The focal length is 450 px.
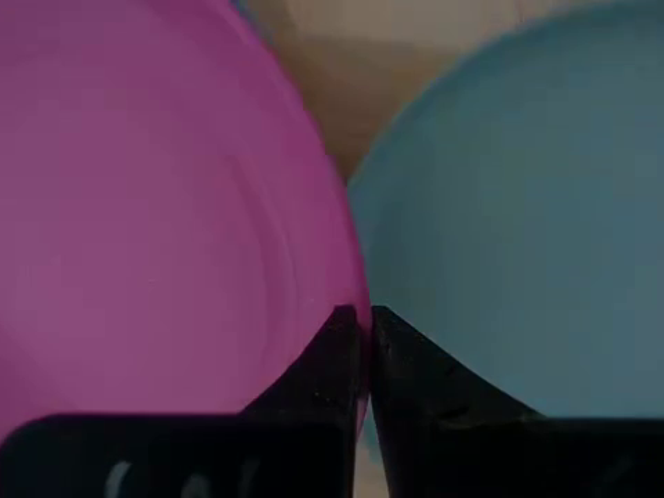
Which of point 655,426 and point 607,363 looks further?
point 607,363

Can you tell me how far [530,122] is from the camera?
0.150 m

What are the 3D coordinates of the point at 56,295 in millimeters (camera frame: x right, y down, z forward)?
(-103, 17, 164)

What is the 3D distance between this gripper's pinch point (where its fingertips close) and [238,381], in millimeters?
65

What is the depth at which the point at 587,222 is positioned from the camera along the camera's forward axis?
0.518 feet

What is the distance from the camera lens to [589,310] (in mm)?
163

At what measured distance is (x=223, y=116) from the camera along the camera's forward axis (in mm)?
136

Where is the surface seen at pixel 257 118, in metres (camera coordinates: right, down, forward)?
(-0.022, -0.038, 0.131)

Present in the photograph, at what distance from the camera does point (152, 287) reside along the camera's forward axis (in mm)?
156

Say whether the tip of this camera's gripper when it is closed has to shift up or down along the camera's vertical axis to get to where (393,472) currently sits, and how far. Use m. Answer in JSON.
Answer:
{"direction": "down", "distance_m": 0.021}

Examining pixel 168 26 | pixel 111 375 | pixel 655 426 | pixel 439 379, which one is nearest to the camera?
pixel 655 426

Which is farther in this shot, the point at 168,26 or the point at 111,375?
the point at 111,375

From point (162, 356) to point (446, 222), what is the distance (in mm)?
113

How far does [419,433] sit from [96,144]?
0.459 feet

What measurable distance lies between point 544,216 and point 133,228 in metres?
0.145

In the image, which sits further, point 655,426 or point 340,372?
point 340,372

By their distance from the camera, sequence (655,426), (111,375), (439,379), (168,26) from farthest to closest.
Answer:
(111,375), (168,26), (439,379), (655,426)

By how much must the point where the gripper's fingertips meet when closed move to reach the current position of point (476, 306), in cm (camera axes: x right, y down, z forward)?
(4.5, 0.2, 6.0)

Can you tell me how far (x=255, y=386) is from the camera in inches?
5.94

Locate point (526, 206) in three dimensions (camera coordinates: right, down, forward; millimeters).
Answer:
(69, -15, 160)

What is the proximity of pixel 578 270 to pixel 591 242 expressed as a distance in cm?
1.1

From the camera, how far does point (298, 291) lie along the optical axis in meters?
0.138

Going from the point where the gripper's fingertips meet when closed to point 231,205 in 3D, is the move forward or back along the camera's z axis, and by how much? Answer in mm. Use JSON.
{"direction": "forward", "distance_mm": 34}

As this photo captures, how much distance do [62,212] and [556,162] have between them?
6.83 inches

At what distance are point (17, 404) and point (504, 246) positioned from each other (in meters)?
0.198

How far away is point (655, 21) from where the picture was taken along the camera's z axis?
130mm

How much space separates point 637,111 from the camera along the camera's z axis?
14.3 centimetres
